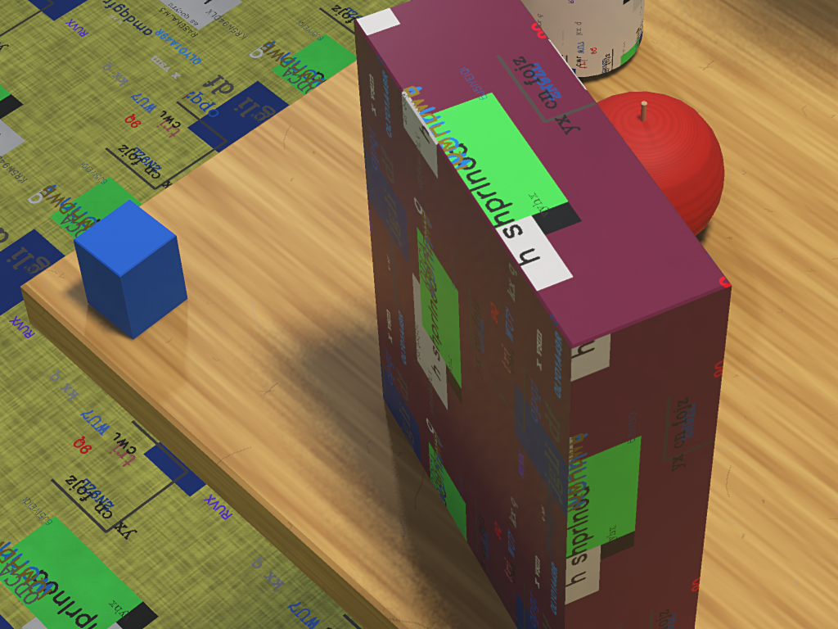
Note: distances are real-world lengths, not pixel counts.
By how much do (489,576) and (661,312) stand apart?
0.229 metres

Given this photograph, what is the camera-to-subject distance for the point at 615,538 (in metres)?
0.806

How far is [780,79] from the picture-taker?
1.094 meters

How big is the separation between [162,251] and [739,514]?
0.271 m

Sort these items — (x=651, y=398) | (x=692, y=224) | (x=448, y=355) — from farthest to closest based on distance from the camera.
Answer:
(x=692, y=224) → (x=448, y=355) → (x=651, y=398)

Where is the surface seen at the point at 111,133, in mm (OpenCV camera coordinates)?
(-311, -183, 2301)

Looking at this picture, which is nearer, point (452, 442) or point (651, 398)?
point (651, 398)

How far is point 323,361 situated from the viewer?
994 millimetres

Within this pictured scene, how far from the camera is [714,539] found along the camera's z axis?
3.044 feet

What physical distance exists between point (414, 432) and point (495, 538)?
0.080 meters

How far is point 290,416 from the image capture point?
97.5 centimetres

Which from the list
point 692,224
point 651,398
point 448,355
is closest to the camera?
point 651,398

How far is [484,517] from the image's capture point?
88.8 cm

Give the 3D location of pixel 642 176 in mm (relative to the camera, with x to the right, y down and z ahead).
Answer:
(74, -46, 754)

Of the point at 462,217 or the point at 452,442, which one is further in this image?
the point at 452,442

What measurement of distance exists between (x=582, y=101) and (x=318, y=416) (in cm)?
24.9

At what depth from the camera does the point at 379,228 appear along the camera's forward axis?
0.880 metres

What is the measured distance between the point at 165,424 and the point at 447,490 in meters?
0.135

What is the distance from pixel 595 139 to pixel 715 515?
0.752 ft

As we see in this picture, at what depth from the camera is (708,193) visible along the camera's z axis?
98.8cm

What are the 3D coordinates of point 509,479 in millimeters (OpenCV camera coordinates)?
(33, 60, 834)

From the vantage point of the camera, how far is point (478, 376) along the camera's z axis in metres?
0.823

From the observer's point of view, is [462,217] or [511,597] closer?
[462,217]
